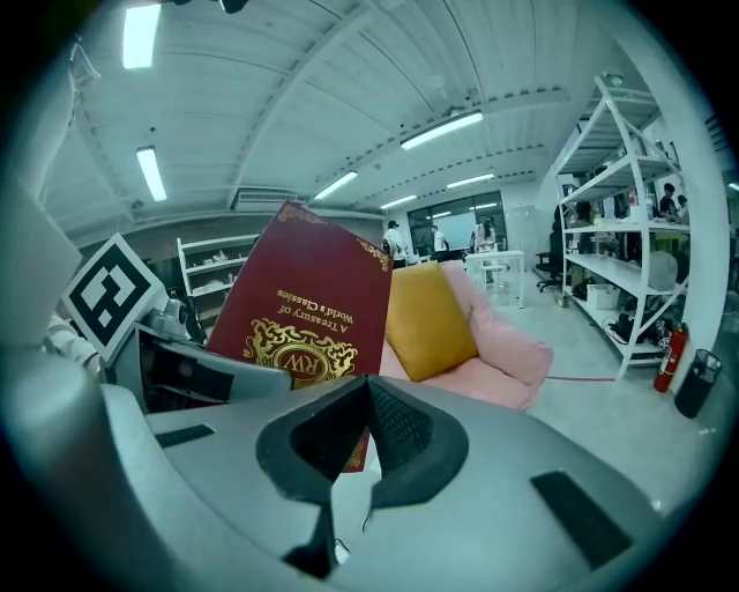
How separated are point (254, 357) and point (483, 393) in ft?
2.276

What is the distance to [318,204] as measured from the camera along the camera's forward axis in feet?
14.515

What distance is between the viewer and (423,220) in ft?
17.654

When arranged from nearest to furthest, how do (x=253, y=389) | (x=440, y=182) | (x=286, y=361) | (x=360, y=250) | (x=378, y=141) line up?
1. (x=253, y=389)
2. (x=286, y=361)
3. (x=360, y=250)
4. (x=378, y=141)
5. (x=440, y=182)

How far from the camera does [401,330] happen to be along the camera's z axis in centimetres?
68.0

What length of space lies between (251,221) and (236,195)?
70.2 centimetres

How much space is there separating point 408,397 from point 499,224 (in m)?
6.123

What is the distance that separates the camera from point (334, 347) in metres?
0.172

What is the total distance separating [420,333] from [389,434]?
0.625 metres

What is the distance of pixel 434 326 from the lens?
681mm

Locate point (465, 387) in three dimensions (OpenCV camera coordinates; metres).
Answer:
(0.369, 0.360, 0.567)

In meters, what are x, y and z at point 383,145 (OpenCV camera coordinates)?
(0.253, -2.578, 2.480)

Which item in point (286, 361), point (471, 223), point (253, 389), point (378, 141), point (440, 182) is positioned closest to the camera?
point (253, 389)

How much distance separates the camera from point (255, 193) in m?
2.824

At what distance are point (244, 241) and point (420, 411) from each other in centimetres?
408.5

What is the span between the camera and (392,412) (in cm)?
7.9

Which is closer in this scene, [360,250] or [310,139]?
[360,250]

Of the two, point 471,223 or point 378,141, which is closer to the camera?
point 378,141

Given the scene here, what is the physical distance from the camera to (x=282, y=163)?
2401mm

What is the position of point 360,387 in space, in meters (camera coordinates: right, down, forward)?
(-0.005, 0.055, 0.094)

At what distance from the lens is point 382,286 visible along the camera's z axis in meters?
0.229

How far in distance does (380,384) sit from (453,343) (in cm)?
68.2

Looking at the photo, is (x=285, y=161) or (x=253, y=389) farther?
(x=285, y=161)
